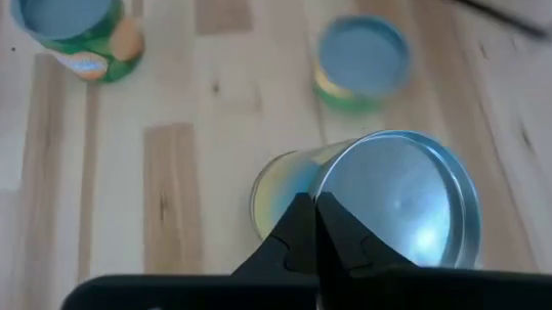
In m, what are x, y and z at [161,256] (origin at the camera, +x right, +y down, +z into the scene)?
(-0.074, 0.065, 0.213)

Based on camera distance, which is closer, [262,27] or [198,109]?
[198,109]

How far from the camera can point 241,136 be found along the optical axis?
23.8 centimetres

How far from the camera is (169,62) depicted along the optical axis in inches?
10.01

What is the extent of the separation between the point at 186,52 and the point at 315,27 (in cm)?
10.5

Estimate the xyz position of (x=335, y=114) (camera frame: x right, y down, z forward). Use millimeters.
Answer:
(44, -30, 245)

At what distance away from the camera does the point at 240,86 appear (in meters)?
0.250

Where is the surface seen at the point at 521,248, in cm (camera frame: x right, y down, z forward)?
(16.3, 6.2, 22.0)

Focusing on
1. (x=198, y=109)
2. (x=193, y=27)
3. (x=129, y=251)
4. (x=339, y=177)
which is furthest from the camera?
(x=193, y=27)

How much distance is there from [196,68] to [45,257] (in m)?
0.164

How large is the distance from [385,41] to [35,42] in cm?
26.7

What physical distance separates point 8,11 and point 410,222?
1.084 feet

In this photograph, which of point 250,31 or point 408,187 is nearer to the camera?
point 408,187

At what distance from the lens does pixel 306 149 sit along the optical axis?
237mm

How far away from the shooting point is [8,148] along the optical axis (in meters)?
0.230

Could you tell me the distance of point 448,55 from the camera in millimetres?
262

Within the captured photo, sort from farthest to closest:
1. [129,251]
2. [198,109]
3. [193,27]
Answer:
[193,27], [198,109], [129,251]

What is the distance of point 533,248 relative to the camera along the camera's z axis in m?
0.220

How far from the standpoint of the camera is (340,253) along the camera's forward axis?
0.068 metres

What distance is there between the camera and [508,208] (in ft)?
0.747

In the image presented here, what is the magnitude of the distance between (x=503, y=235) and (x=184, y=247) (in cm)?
21.1

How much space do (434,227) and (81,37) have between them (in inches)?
8.50
